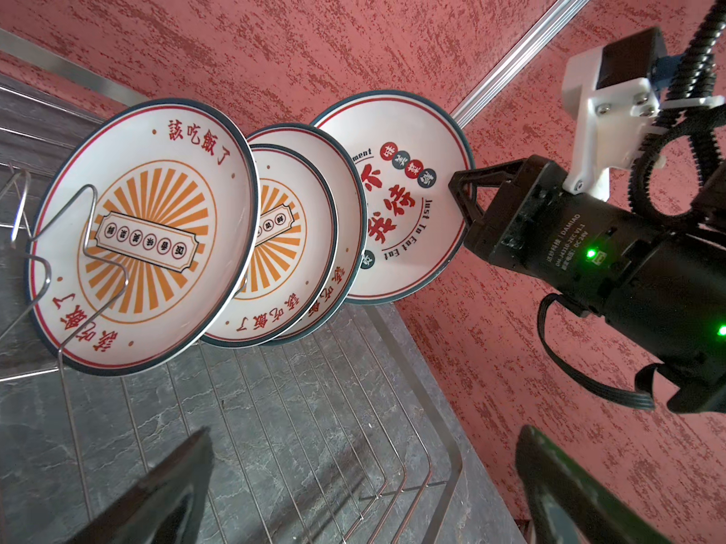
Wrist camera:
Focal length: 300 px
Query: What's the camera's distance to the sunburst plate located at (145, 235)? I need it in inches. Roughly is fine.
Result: 8 inches
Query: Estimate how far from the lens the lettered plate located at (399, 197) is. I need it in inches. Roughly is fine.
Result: 12 inches
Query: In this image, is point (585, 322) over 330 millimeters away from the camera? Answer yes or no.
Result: Yes
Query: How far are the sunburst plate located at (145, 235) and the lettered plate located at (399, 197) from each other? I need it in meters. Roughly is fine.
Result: 0.21 meters
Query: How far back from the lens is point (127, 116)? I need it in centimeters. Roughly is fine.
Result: 23 centimeters
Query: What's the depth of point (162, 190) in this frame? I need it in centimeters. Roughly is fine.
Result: 22 centimeters
